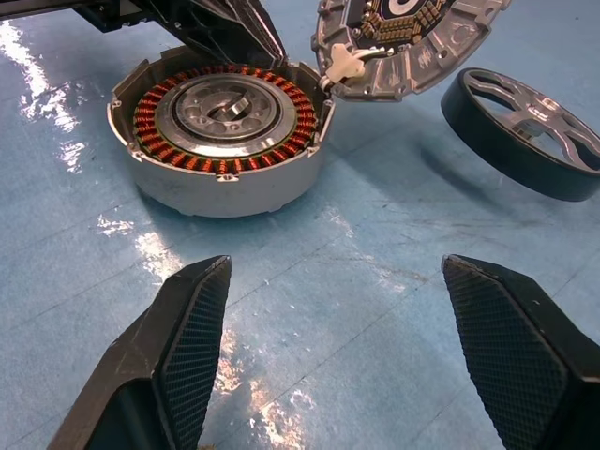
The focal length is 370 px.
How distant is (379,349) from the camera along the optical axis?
131 millimetres

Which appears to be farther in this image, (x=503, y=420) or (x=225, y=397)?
(x=225, y=397)

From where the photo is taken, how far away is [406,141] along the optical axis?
198mm

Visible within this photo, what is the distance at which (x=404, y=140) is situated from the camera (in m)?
0.198

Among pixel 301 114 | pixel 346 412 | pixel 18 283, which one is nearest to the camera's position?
pixel 346 412

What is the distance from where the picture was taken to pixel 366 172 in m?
0.183

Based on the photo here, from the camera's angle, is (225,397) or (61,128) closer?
(225,397)

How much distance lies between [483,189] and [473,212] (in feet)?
0.055

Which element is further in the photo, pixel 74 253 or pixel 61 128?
pixel 61 128

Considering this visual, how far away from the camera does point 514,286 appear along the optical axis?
0.248 ft

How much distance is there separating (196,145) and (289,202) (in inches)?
1.87

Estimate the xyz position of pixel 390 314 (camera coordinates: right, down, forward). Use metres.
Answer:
(0.036, 0.033, 0.139)

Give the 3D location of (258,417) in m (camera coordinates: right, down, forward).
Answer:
(-0.012, 0.060, 0.116)

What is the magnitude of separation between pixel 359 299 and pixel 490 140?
87 millimetres

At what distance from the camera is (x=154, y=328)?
6.8cm

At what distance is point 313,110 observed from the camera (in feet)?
0.554

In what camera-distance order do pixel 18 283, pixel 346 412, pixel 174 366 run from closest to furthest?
pixel 174 366, pixel 346 412, pixel 18 283

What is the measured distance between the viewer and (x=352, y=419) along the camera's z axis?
0.383 ft

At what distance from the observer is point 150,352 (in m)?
0.063

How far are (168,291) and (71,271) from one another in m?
0.087

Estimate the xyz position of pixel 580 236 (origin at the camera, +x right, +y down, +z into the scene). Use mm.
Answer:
(130, 5, 167)

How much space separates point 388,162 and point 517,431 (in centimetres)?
13.7

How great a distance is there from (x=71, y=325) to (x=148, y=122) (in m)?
0.084
